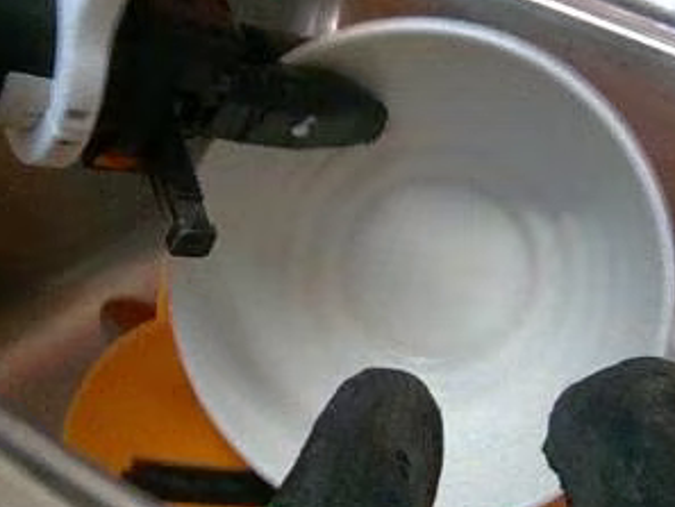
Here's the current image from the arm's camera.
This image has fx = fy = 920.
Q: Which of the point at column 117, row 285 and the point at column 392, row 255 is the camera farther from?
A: the point at column 117, row 285
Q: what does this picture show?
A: A dark robot gripper is over a white round container that sits in a metal sink, partly covering an orange item.
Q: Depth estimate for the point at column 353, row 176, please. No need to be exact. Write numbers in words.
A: three hundred forty-four millimetres
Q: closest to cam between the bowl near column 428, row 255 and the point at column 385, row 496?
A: the point at column 385, row 496
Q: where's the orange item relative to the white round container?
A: The orange item is partly underneath the white container, sticking out at its lower left.
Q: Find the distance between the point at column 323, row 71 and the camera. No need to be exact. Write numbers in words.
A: three hundred eleven millimetres
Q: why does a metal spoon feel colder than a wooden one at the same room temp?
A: Metal conducts heat away from your hand faster than wood does.
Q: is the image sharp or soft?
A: It's soft and a bit blurry, with little fine detail.
